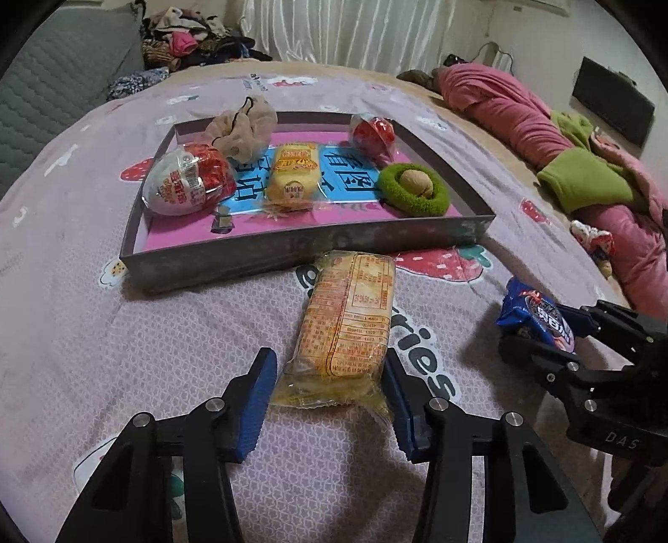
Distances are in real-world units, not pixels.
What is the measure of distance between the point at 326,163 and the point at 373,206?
0.271 feet

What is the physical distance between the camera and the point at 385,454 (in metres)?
0.097

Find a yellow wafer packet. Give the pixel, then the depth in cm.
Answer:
(348, 317), 11.4 cm

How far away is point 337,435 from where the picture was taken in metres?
0.103

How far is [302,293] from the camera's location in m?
0.161

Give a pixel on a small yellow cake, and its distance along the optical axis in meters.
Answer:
[293,174], 0.189 meters

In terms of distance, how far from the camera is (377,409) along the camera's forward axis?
97 mm

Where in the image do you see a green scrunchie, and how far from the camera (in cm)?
(395, 192), 22.1 cm

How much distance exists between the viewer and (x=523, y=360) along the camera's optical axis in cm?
11.3

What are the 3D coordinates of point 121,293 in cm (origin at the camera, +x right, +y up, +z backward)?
(-14.2, -1.2, -13.1)

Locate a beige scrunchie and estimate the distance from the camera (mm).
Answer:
[244,127], 204 mm

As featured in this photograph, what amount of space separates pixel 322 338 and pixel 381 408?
0.039m

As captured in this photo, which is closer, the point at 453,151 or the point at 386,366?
the point at 386,366

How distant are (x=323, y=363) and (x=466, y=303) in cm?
12.4

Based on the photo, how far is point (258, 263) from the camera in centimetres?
16.0

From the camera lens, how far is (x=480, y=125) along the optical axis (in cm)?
70.3

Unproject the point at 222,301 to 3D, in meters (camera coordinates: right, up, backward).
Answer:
(-0.068, -0.018, -0.147)

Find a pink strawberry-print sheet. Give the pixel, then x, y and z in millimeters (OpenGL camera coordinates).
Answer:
(122, 334), at (-126, -35, -114)

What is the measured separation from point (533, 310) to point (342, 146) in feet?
0.903

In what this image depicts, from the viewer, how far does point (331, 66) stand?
41.41 inches

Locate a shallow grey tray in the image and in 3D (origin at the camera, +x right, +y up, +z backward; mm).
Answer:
(291, 251), at (-27, 13, -163)

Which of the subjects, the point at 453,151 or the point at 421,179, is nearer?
the point at 421,179
